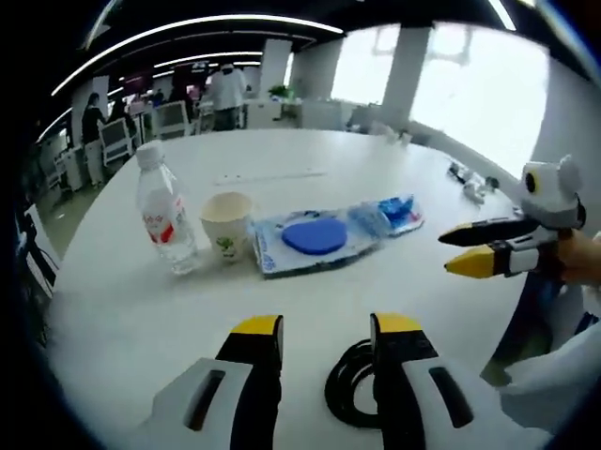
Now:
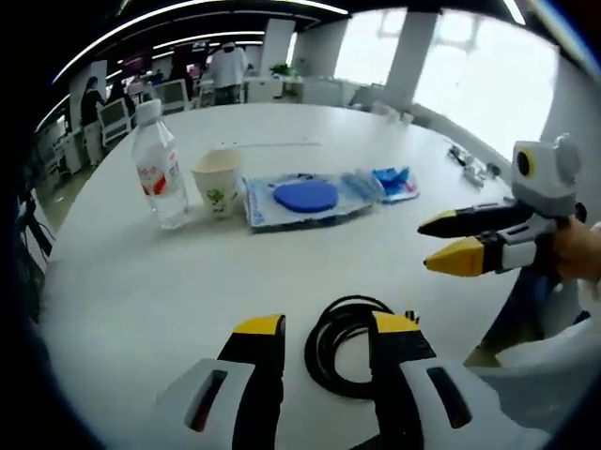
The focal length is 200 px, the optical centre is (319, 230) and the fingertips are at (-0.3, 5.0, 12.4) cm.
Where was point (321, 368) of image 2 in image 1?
[341, 404]
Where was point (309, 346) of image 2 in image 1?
[329, 384]
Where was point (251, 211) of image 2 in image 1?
[261, 255]
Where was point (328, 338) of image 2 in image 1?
[347, 377]
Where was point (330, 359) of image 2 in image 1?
[349, 396]
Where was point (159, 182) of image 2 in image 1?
[166, 231]
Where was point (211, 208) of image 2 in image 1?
[221, 253]
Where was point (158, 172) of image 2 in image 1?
[164, 220]
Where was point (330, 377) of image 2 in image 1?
[348, 411]
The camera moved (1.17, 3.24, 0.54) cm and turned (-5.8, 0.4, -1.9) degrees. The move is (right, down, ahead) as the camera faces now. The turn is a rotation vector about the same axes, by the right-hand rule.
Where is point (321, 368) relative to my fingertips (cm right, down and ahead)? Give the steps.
Match in image 1: (341, 404)
Lens distortion: too large to triangulate
Estimated depth ≈ 14.9 cm
Right of the camera ≈ 0.2 cm
Down from the camera ≈ 12.5 cm
From the fingertips = (right, down, depth) - fingertips = (0.2, 12.5, 14.9) - (-0.3, 5.0, 12.4) = (0.5, 7.5, 2.5) cm
Between the fingers? no
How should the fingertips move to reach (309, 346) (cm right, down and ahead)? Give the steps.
Match in image 1: (329, 384)
Lens distortion: too large to triangulate
Estimated depth ≈ 16.4 cm
Right of the camera ≈ -1.0 cm
Down from the camera ≈ 10.9 cm
From the fingertips = (right, down, depth) - fingertips = (-1.0, 10.9, 16.4) - (-0.3, 5.0, 12.4) = (-0.7, 5.9, 4.0) cm
Between the fingers? no
